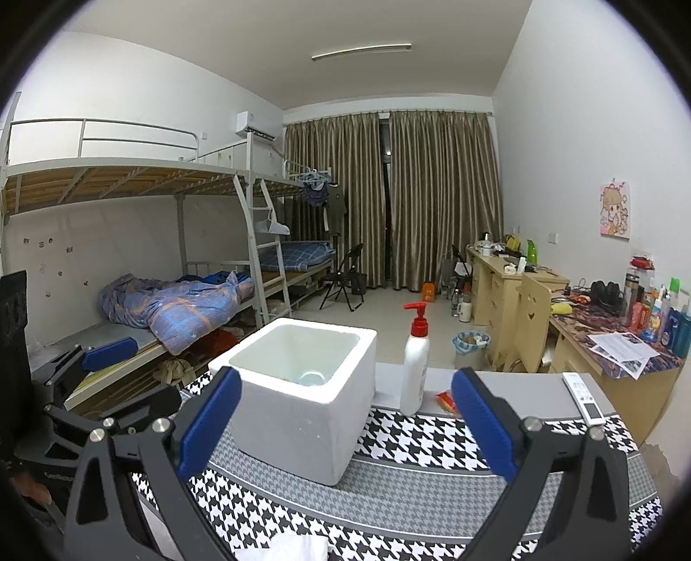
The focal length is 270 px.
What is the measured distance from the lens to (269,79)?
260.5 centimetres

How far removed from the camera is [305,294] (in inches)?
134.12

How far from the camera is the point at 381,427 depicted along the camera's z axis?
0.396 m

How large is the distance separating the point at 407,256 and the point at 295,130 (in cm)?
276.6

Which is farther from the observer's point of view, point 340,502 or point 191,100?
point 191,100

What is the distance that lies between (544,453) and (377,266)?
3.948 m

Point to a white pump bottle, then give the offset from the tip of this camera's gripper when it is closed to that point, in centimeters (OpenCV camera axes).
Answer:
(416, 367), offset (10.7, 7.7, 26.1)

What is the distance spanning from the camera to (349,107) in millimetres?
3393

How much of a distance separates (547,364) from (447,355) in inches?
47.14

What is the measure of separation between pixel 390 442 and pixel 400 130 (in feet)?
13.077

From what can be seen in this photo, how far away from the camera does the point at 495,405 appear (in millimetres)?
77

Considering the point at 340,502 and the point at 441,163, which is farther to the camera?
the point at 441,163

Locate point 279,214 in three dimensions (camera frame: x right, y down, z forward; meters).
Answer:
(-1.038, -1.243, 3.914)

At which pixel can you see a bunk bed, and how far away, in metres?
[181,234], 2.280 metres

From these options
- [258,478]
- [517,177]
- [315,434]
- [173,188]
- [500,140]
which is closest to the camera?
[315,434]

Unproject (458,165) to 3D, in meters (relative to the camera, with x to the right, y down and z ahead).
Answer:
(1.592, -1.838, 3.200)

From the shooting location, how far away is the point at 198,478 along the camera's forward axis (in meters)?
0.266

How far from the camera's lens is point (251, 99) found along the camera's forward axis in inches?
114.64

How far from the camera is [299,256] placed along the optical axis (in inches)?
137.98
